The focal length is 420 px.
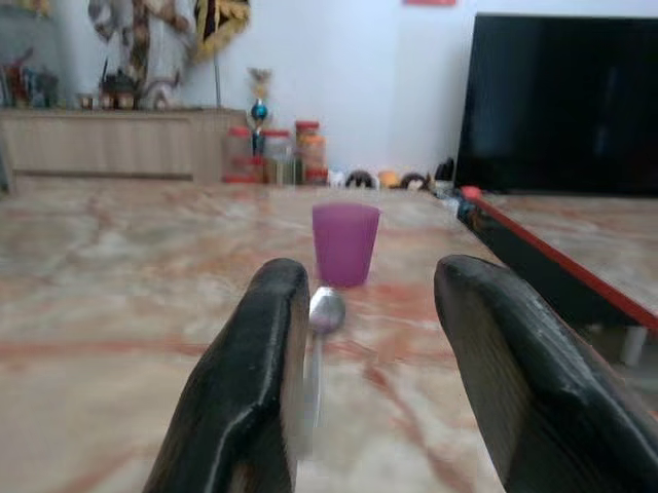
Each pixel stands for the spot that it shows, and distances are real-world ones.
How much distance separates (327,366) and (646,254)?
527 mm

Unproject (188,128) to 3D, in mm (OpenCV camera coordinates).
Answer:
(-343, -284, 1055)

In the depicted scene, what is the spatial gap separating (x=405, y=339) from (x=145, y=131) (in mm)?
970

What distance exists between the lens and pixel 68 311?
0.369m

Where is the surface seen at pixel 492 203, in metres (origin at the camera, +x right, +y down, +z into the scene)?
(0.358, -0.078, 0.872)

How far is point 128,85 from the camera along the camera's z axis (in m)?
1.161

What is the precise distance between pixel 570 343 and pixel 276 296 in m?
0.048

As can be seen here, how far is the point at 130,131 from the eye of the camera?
107.0 cm

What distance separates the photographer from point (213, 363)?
6.2 centimetres

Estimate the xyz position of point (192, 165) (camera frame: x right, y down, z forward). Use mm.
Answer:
(-343, -196, 1089)

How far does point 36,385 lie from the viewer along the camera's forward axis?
0.273 m

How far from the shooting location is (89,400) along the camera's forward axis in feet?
0.854

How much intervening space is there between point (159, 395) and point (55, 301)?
196mm

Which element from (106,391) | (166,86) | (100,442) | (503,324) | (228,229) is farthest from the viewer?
(166,86)

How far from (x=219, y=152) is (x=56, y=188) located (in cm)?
50.9

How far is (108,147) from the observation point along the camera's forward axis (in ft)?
3.572

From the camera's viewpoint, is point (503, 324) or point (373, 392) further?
point (373, 392)

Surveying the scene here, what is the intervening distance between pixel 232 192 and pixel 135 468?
0.678 meters

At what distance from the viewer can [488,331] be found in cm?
7.2

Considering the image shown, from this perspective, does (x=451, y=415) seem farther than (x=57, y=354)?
No

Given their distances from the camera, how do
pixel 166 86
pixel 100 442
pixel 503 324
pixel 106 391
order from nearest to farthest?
pixel 503 324
pixel 100 442
pixel 106 391
pixel 166 86

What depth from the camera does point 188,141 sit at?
3.497 feet

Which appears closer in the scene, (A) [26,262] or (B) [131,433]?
(B) [131,433]
